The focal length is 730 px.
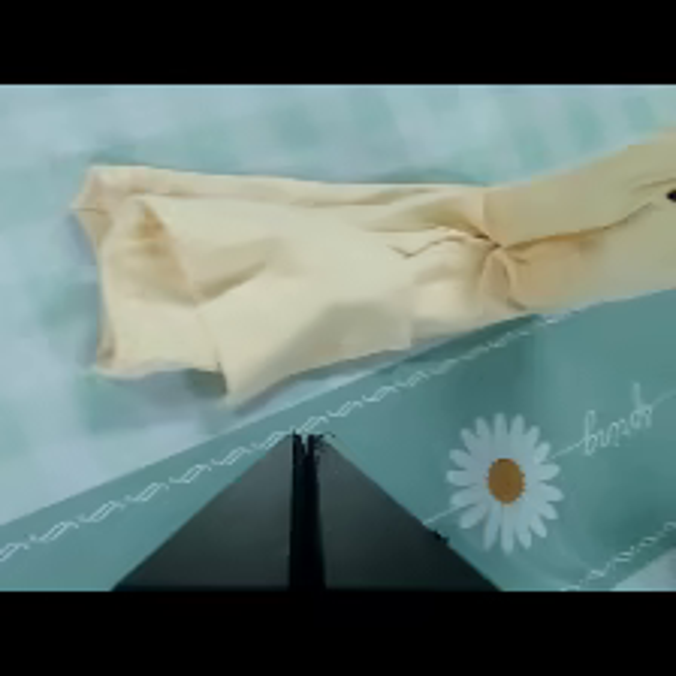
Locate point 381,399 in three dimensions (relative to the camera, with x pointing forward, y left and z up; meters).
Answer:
(0.606, -0.056, -0.042)

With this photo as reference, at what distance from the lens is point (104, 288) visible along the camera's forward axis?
1.730ft

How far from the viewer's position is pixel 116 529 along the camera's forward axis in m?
0.514

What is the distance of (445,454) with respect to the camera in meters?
0.621

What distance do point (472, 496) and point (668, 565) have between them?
22.7cm

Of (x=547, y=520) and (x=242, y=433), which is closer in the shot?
(x=242, y=433)

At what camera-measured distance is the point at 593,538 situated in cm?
66.5

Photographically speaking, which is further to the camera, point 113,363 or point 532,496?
point 532,496

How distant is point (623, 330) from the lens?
28.12 inches

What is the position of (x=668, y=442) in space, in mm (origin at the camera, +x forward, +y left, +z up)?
(715, -349, -92)

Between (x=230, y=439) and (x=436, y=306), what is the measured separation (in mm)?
203

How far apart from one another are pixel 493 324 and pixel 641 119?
0.301m

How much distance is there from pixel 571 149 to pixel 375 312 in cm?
29.9

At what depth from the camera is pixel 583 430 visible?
679 millimetres

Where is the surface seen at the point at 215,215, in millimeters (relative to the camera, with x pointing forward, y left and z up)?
(561, 77, 103)

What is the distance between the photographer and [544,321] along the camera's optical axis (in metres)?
0.681

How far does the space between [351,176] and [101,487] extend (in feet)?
1.064

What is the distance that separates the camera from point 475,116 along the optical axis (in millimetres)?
678

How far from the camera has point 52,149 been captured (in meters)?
0.527

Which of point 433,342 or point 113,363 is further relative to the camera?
point 433,342

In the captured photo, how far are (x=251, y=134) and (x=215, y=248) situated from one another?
109 millimetres
